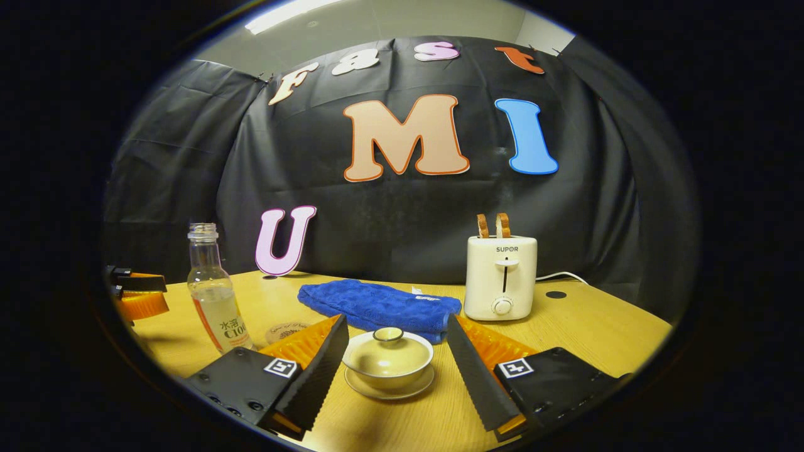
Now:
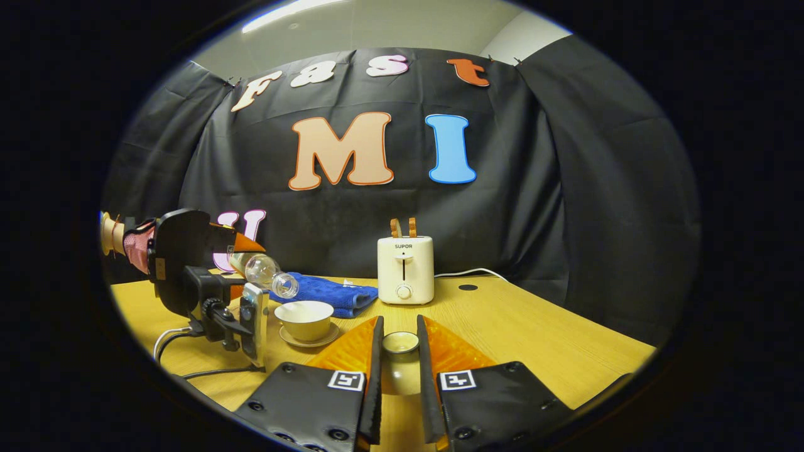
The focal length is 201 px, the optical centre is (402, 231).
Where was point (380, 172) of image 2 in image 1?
[453, 160]
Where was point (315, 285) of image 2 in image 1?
[380, 297]
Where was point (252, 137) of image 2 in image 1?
[295, 127]
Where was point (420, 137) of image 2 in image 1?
[493, 122]
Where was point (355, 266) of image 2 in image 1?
[422, 269]
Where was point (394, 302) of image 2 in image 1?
[487, 318]
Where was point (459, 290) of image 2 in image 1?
[548, 298]
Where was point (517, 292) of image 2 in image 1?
[606, 299]
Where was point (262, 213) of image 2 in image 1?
[312, 210]
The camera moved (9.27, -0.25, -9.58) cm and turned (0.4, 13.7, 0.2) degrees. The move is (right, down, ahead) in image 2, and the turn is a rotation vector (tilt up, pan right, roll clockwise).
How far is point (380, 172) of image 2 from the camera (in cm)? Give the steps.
Same point in image 1: (453, 160)
Lens distortion: too large to triangulate
Depth by eye ~ 66.1 cm
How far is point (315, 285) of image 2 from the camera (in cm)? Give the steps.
Same point in image 1: (380, 297)
Lens distortion: too large to triangulate
Depth by eye ~ 48.1 cm
